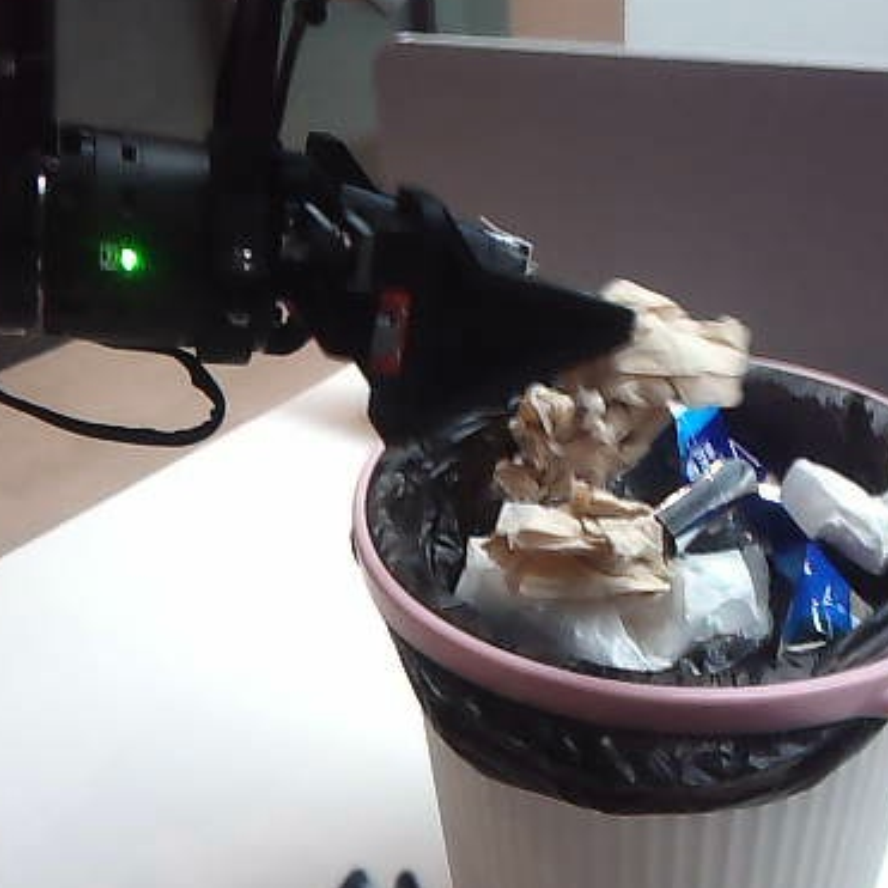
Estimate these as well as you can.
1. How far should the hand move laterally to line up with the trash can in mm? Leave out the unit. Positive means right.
71
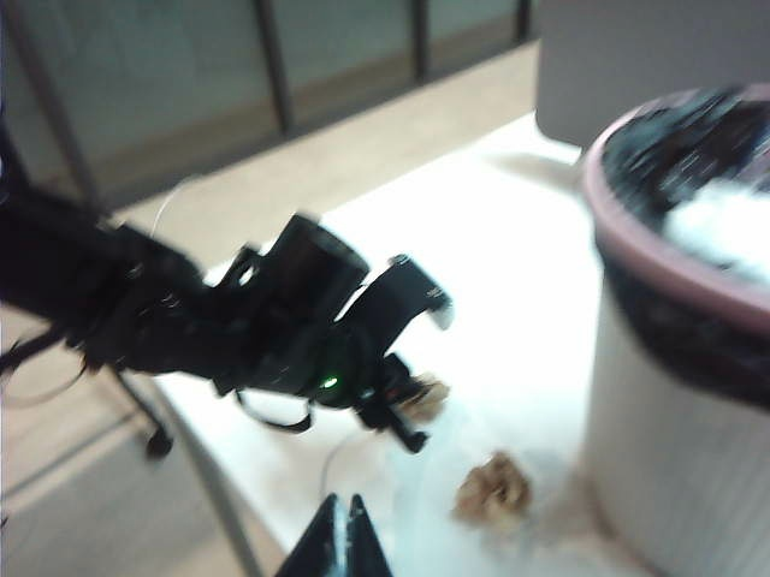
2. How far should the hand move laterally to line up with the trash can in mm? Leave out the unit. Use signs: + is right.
161
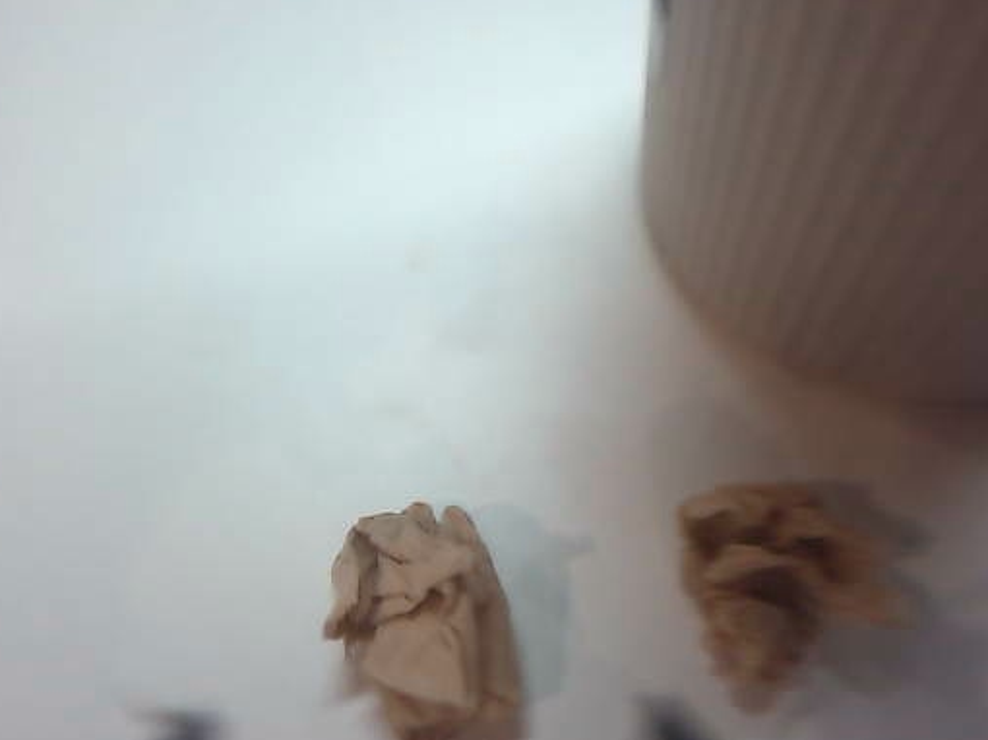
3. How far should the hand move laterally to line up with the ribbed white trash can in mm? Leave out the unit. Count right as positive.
90
